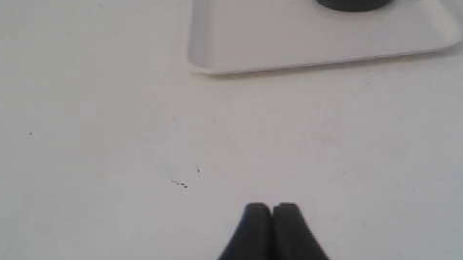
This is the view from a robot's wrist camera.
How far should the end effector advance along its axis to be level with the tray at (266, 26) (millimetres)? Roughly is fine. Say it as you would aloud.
three hundred eighty-four millimetres

